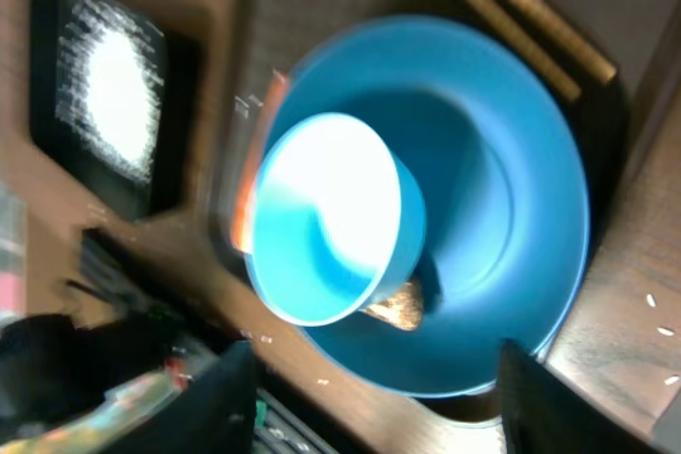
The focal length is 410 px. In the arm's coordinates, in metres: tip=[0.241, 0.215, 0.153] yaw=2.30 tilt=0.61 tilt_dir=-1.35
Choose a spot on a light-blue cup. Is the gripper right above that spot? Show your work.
Light-blue cup: at (338, 221)
Spot straight below the gripper: (527, 256)
Error right in the picture: about -0.117 m
Error up in the picture: about 0.011 m
Picture right, in the arm's axes = (cos(yaw), sin(yaw)) = (cos(2.30), sin(2.30)) = (-0.666, 0.746)
Picture up, in the arm's axes = (-sin(yaw), cos(yaw)) = (-0.746, -0.666)
Move = error right * picture right + error up * picture up = -0.117 * (-0.666, 0.746) + 0.011 * (-0.746, -0.666) = (0.070, -0.095) m
Goal = tip + move = (0.241, 0.215) + (0.070, -0.095) = (0.311, 0.120) m
Distance to move = sqrt(0.070^2 + (-0.095)^2) = 0.118 m
Lined up (within 0.02 m)? 0.118 >= 0.02, so no
